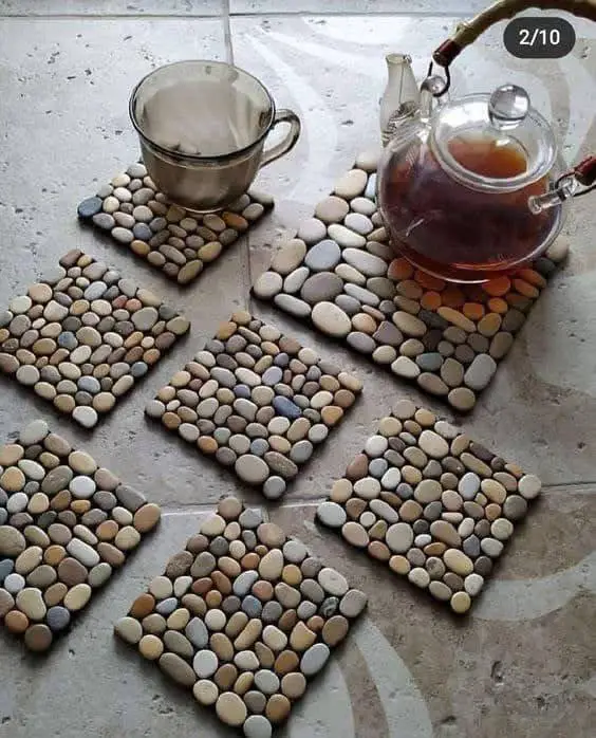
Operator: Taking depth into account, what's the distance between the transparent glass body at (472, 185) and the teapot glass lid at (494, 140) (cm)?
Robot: 3.9
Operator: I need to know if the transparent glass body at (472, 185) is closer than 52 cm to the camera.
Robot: no
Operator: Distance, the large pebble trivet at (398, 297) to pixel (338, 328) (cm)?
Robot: 4.5
